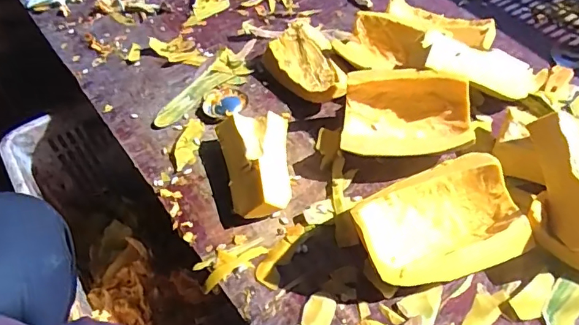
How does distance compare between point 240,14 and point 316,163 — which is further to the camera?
point 240,14

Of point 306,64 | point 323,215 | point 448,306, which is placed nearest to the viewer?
point 448,306

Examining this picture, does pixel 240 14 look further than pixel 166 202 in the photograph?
Yes

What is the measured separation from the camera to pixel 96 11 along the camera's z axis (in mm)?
1007

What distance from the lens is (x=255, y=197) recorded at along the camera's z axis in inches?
21.65

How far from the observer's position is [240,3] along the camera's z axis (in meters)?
0.978

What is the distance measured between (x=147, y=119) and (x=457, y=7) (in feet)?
1.891

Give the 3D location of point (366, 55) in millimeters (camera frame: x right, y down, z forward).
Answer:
(122, -170, 761)

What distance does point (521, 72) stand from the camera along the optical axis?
2.185 feet

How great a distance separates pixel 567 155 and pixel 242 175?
1.172ft

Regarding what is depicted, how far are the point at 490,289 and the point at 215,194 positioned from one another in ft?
1.101

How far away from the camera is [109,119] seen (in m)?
0.761

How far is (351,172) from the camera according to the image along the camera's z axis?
1.981 feet

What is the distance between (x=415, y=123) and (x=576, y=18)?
1.337ft

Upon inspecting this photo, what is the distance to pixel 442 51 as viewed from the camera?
0.622 metres

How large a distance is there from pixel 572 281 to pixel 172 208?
1.489 ft

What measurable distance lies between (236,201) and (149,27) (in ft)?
1.658

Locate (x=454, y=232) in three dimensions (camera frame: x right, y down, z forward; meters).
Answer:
(0.170, 0.073, 0.494)

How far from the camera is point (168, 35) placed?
903 millimetres

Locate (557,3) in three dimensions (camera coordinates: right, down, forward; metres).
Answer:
(0.471, -0.279, 0.834)

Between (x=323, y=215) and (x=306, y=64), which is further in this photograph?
(x=306, y=64)

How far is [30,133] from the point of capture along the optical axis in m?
0.867

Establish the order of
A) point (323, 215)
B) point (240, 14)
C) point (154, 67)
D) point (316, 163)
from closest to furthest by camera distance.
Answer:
point (323, 215) < point (316, 163) < point (154, 67) < point (240, 14)
